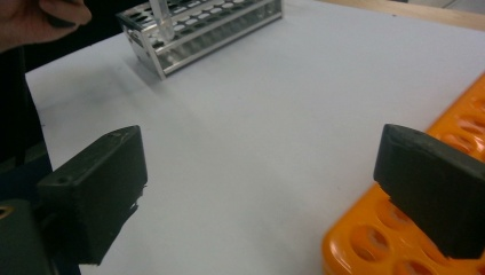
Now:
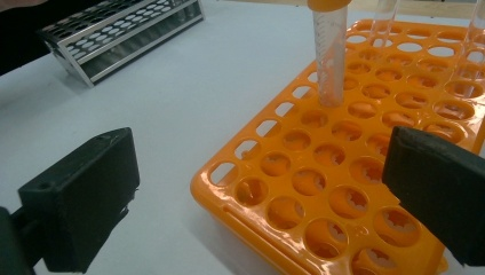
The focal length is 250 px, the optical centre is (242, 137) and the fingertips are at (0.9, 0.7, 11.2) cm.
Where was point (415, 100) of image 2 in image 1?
out of view
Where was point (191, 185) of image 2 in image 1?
[323, 246]
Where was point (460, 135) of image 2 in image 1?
out of view
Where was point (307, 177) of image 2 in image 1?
out of view
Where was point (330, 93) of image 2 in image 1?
out of view
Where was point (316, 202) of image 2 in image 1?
out of view
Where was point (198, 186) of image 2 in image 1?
[335, 252]
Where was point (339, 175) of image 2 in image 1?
out of view
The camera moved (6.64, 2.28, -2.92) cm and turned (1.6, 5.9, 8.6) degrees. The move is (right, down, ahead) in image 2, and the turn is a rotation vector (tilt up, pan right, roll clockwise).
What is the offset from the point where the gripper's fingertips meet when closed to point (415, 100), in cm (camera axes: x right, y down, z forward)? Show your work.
Same point in image 1: out of view, so can't triangulate
Depth ≈ 16.4 cm
Right of the camera ≈ 11.5 cm
Down from the camera ≈ -2.5 cm
From the fingertips = (right, down, depth) - fingertips = (11.5, -2.5, 16.4) - (0.9, 0.7, 11.2) = (10.6, -3.2, 5.2) cm
Is that point where the fingertips would close? no
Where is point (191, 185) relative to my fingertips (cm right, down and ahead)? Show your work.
Same point in image 1: (323, 246)
Lens distortion: small
With the camera's turn undone = (323, 246) rotated by (-1.6, -5.9, -8.6) degrees = (312, 240)
Shift in x = 312 - 191 = 121 px
Pixels from centre = 312 - 242 = 70 px
Depth = (focal length · move right - pixels from centre · move ahead) / shift = (250 · 6.64 - 70 · (-2.92)) / 121 = (1660 - (-204.4)) / 121 = 1864.4 / 121 = 15.4 cm
Right of the camera = (x - centre x) · depth / focal length = (191 - 242) · 15.4 / 250 = -3.1 cm
Down from the camera = (y - centre y) · depth / focal length = (185 - 137) · 15.4 / 250 = 3.0 cm
From the fingertips = (right, down, depth) - fingertips = (-3.1, 3.0, 15.4) - (0.9, 0.7, 11.2) = (-4.0, 2.3, 4.2) cm
Is that point where the fingertips would close? no
